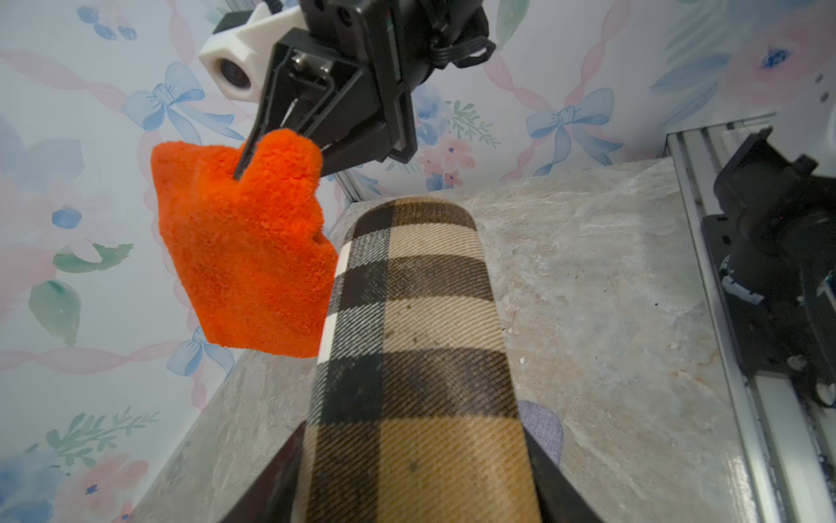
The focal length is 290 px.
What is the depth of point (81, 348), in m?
0.432
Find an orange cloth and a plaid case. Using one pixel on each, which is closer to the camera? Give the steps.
Orange cloth: pixel (254, 256), depth ~ 14.5 cm
Plaid case: pixel (416, 451), depth ~ 6.8 cm
Comparison: 6.8 < 14.5
Answer: plaid case
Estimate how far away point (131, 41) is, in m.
0.484
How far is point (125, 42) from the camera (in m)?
0.478
